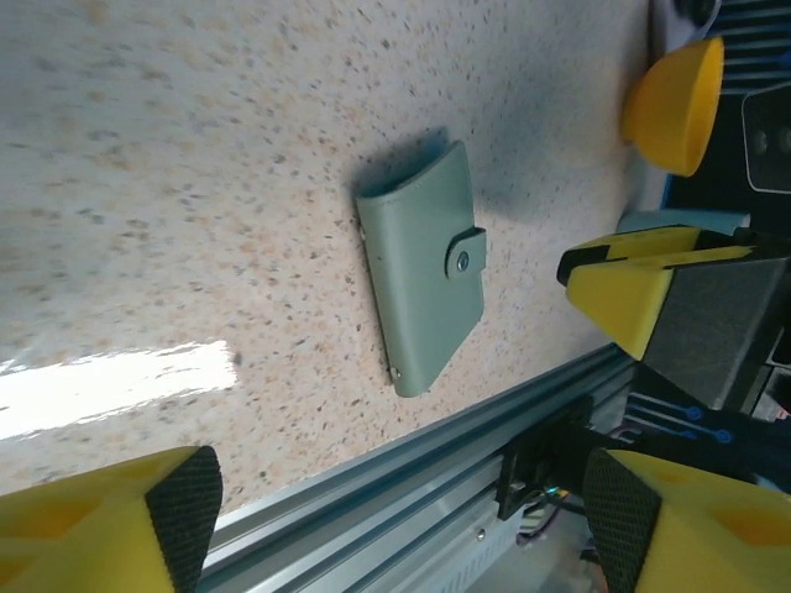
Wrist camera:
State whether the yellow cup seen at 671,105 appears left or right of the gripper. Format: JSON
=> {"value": "right"}
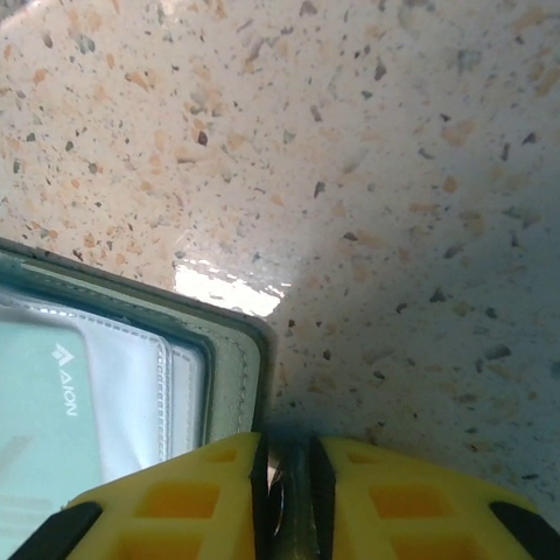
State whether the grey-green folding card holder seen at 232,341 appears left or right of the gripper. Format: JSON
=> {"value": "left"}
